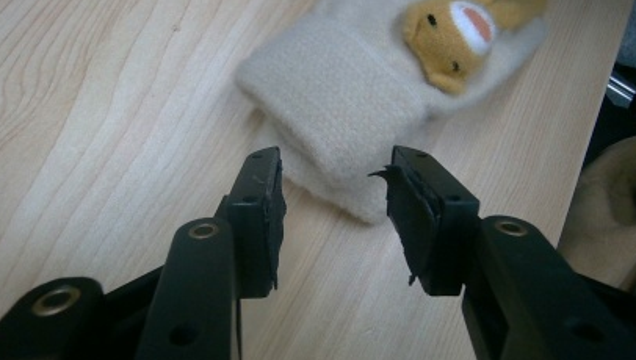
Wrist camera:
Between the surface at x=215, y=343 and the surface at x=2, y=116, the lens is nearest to the surface at x=215, y=343.
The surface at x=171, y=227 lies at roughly 15.4 centimeters from the camera.
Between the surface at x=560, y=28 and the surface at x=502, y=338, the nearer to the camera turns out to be the surface at x=502, y=338.
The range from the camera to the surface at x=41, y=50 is 16.6 centimeters.
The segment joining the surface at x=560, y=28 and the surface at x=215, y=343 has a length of 26.8 centimeters.
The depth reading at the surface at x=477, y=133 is 19.0 centimeters.
